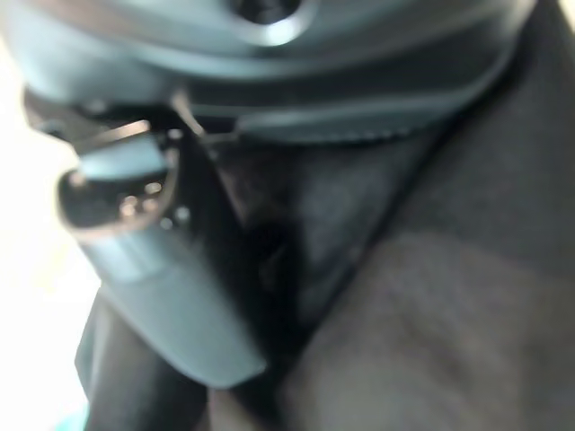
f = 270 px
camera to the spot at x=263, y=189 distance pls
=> Maybe 10.0 centimeters.
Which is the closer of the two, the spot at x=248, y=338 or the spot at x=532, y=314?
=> Should be the spot at x=248, y=338.
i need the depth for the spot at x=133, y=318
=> Estimated at 6.7 centimeters.
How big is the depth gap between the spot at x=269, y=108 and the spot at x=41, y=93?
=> Depth difference is 2.4 centimeters.
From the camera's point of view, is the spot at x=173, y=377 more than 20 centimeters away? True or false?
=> false
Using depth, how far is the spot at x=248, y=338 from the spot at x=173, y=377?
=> 6.0 centimeters
